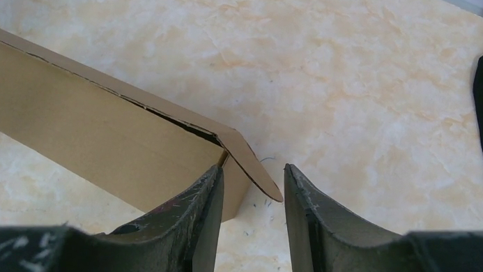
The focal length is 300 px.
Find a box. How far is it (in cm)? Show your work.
Location: (136, 144)
Opposite edges: (92, 183), (133, 87)
Size in the image = √((133 - 92)² + (183 - 87)²) = 104 px
Real size ≈ 7.1 cm
Distance from the camera = focal length · real size / size in the image = 300 · 7.1 / 104 = 20.5 cm
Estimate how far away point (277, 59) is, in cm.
42.4
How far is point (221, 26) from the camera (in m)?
0.442
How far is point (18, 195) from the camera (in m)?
0.380
